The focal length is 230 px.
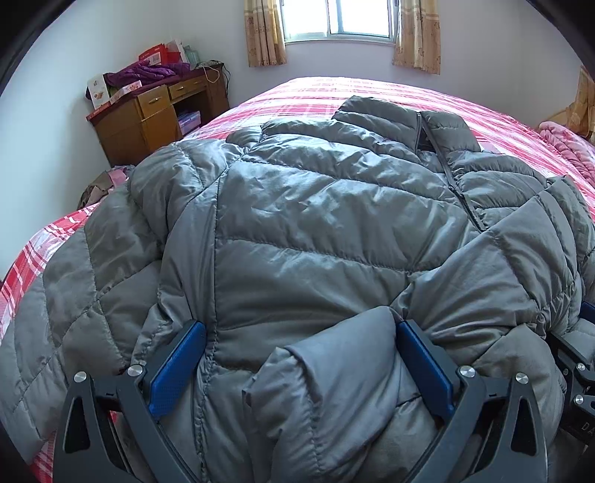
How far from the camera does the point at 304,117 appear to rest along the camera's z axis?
33.6 centimetres

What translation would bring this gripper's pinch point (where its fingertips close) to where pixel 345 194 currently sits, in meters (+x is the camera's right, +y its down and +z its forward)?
(0.028, -0.071, 0.001)

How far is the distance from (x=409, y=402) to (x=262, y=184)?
0.434 ft

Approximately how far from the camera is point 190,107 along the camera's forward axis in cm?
149.5

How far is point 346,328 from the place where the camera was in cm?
8.5

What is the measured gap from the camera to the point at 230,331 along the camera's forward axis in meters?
0.098

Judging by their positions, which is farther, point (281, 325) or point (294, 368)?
point (281, 325)

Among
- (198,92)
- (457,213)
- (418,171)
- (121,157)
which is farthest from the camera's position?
(198,92)

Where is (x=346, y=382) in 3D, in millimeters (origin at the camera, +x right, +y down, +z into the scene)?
(16, 43, 68)

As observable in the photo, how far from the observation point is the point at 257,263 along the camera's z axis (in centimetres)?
10.8

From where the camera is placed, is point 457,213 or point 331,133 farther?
point 331,133

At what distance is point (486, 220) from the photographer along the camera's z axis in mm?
123

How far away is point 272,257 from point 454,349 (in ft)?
0.323

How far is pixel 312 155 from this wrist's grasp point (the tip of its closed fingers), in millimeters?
113

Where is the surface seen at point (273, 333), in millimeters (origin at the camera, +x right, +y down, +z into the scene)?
(-11, 34, 95)

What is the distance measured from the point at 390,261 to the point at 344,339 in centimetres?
5.6

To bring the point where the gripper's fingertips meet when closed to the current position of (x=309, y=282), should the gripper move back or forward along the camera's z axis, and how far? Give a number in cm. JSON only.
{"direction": "back", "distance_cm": 2.6}

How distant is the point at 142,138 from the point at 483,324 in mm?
1580

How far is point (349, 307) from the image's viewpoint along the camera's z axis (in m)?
0.102

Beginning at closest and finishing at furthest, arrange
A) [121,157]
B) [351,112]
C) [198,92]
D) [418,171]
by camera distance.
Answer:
1. [418,171]
2. [351,112]
3. [121,157]
4. [198,92]

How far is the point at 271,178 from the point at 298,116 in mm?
287

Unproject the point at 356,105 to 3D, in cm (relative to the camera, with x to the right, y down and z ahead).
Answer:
(7.4, -19.3, 24.1)

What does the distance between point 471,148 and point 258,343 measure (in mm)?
312

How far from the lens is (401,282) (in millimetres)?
113

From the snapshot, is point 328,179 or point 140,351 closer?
point 140,351

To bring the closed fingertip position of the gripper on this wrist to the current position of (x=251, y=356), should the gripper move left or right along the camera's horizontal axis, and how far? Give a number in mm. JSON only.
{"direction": "left", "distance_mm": 20}

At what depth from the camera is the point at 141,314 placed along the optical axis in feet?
0.320
